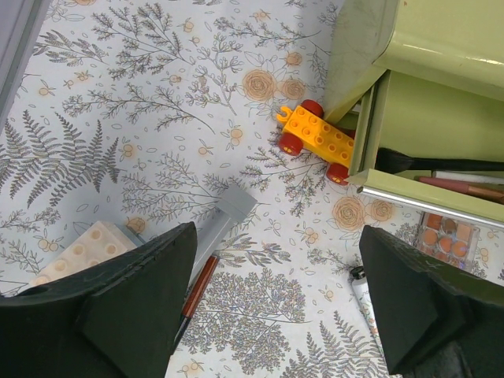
To blur out the eyeshadow palette @ (448, 236) for privacy, which half of the image can stay sharp, left or right?
a. right
b. left
b

To correct an aim that landed on the orange toy car @ (309, 134) when the eyeshadow palette @ (448, 236) was the target, which way in the image should it move, left or right?
a. left
b. right
b

